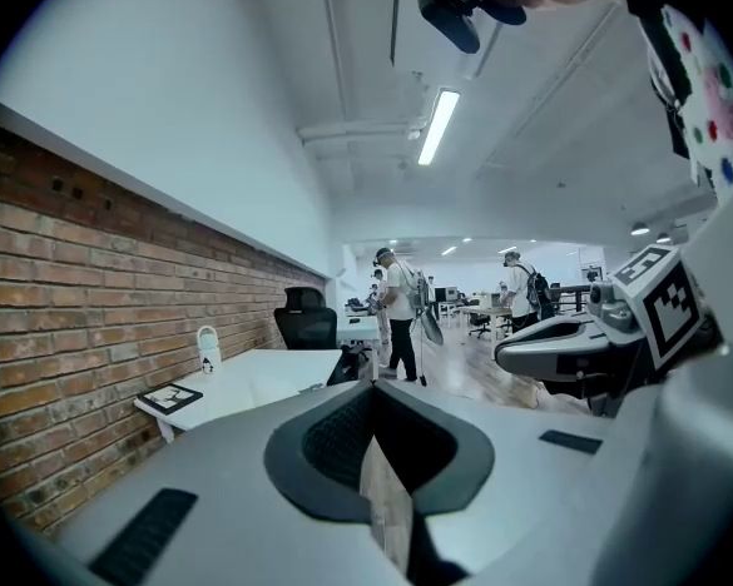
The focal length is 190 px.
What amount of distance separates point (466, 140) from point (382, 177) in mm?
1472

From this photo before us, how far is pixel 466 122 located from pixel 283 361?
3.207 meters

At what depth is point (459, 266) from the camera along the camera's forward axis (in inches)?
182.79

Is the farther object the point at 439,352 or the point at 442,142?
the point at 439,352

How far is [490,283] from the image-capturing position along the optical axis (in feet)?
14.568

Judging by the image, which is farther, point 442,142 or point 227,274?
point 442,142

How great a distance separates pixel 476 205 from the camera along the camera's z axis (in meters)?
3.168

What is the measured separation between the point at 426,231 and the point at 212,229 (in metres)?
3.186

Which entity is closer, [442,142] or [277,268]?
[277,268]

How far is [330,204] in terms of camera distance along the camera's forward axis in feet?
10.557

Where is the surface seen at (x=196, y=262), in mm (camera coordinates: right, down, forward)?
(-790, -137, 700)

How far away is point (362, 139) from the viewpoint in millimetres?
1749

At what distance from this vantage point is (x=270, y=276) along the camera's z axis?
1420mm

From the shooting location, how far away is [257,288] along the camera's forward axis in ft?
4.063

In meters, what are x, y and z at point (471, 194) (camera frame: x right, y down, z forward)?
(2.053, -1.917, 3.145)

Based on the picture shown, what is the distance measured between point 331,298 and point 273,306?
1.854m

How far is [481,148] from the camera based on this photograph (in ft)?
7.293

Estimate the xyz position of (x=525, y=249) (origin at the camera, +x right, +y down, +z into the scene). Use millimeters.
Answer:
(3931, -1049, 3785)

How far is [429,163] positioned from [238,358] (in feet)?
9.919

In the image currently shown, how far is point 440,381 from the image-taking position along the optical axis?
214.7 cm

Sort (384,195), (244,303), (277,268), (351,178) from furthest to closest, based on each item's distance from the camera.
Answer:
1. (384,195)
2. (351,178)
3. (277,268)
4. (244,303)

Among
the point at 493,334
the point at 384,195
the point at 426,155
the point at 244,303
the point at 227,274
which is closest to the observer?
the point at 227,274

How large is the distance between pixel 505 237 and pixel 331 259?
3.459 meters
